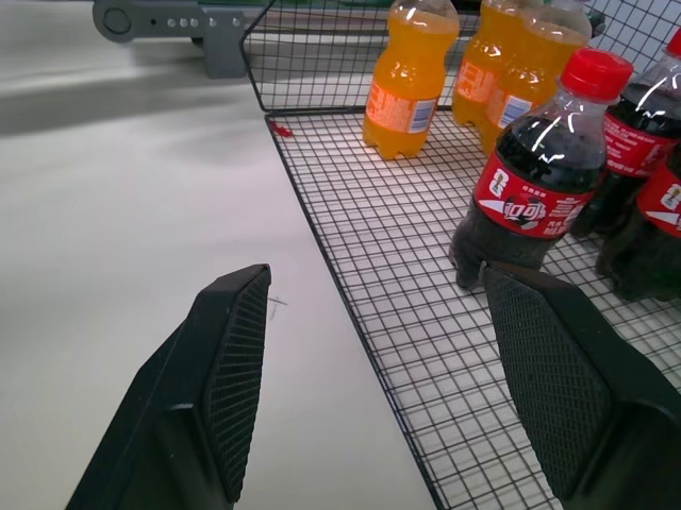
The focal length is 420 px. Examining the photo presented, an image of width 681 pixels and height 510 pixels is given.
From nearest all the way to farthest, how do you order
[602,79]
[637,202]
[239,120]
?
1. [602,79]
2. [637,202]
3. [239,120]

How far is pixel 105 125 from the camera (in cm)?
37.3

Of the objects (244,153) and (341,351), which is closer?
(341,351)

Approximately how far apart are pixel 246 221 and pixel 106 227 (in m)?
0.096

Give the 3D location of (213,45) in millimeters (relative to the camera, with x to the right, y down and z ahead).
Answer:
(-128, -219, 436)

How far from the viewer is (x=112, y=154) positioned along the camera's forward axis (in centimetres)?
34.6

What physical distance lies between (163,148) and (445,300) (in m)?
0.268

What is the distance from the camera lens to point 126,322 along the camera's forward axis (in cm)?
24.2

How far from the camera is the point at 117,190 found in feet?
1.042

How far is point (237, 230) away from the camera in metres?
0.308

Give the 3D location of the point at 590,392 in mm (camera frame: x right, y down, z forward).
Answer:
(38, 21, 62)

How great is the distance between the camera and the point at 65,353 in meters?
0.223

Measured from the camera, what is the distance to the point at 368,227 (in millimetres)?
330

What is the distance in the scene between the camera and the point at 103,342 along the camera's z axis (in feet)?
0.758

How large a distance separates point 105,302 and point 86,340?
0.088 feet

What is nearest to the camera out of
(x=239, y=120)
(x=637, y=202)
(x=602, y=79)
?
(x=602, y=79)

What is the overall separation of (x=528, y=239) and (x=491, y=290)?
0.572 feet

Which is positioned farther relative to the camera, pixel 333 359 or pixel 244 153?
pixel 244 153

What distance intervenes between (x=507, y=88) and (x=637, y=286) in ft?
0.662

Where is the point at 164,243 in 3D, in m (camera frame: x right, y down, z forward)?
(-0.118, -0.007, 0.288)

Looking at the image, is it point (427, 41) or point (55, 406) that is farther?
point (427, 41)

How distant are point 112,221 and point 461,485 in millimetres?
275

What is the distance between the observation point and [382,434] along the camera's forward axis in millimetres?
219
